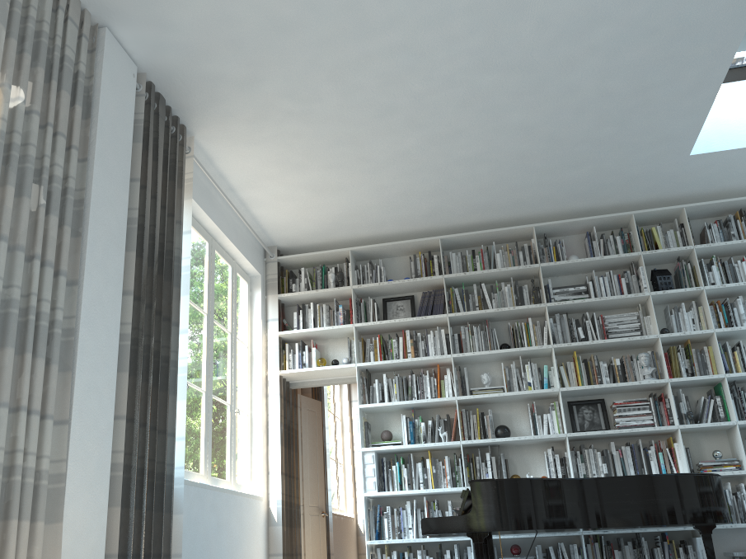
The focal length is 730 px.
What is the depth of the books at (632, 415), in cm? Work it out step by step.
Edges: (613, 416), (652, 414)
True size ~ 31.7 cm
Size in pixels = sqrt((652 - 613)**2 + (416 - 414)**2) = 39 px
Depth = focal length * true size / size in pixels = 730 * 31.7 / 39 = 593.4 cm
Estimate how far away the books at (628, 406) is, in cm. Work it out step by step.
Edges: (611, 405), (650, 405)
True size ~ 31.7 cm
Size in pixels = 650 - 611 = 39 px
Depth = focal length * true size / size in pixels = 730 * 31.7 / 39 = 593.4 cm
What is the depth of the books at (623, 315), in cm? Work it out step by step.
Edges: (604, 318), (638, 314)
True size ~ 29.4 cm
Size in pixels = sqrt((638 - 604)**2 + (318 - 314)**2) = 34 px
Depth = focal length * true size / size in pixels = 730 * 29.4 / 34 = 631.2 cm
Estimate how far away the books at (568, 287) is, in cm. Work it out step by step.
Edges: (552, 288), (587, 288)
True size ~ 31.1 cm
Size in pixels = 587 - 552 = 35 px
Depth = focal length * true size / size in pixels = 730 * 31.1 / 35 = 648.7 cm
